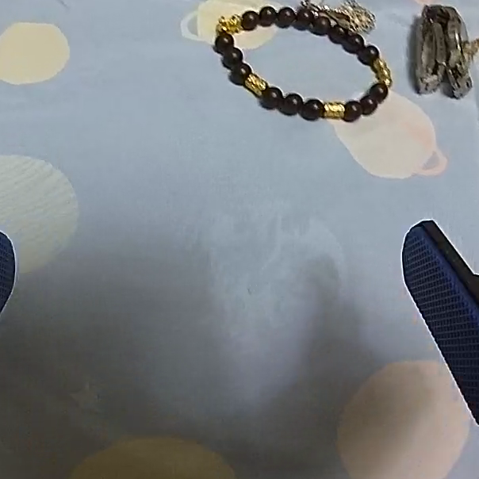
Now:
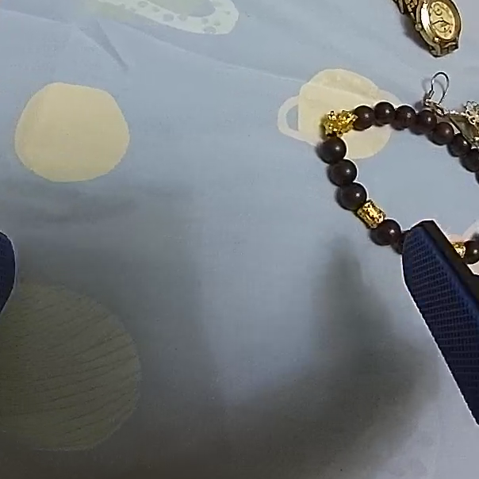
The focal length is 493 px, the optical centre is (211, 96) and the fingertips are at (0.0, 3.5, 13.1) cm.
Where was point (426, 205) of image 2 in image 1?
[309, 79]
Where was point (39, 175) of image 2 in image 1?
[6, 82]
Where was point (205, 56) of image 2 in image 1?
out of view
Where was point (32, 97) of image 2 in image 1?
[1, 34]
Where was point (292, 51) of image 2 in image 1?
out of view
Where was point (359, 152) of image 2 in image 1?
[248, 44]
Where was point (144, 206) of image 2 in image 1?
[82, 92]
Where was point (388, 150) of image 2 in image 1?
[274, 42]
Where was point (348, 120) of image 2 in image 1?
[235, 22]
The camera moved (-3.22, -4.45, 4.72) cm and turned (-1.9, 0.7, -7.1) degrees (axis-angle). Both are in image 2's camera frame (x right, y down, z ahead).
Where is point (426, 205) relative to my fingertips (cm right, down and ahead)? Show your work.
Match in image 1: (309, 79)
Lens distortion: too large to triangulate
Depth by eye ≈ 14.7 cm
Right of the camera ≈ 7.0 cm
Down from the camera ≈ 3.5 cm
From the fingertips = (right, down, depth) - fingertips = (7.0, 3.5, 14.7) - (0.0, 3.5, 13.1) = (7.0, 0.0, 1.6) cm
Would the fingertips close on that exact spot? no
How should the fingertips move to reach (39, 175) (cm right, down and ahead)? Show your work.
Match in image 1: (6, 82)
Lens distortion: significant, but it mostly cancels in the depth
Without the rotation = (6, 82) rotated by (1.9, -0.7, 7.1) degrees = (3, 40)
Disparity in y = 40 - 175 = -135 px
Pixels from centre = 40 - 96 = -56 px
Depth = (focal length · move down - pixels from centre · move ahead) / disparity = (493 · (-4.45) - (-56) · 4.72) / (-135) = (-2193.85 - (-264.32)) / (-135) = -1929.53 / (-135) = 14.3 cm
Right of the camera ≈ -5.3 cm
Down from the camera ≈ 2.4 cm
From the fingertips = (right, down, depth) - fingertips = (-5.3, 2.4, 14.3) - (0.0, 3.5, 13.1) = (-5.3, -1.1, 1.2) cm
Would the fingertips close on that exact spot? no
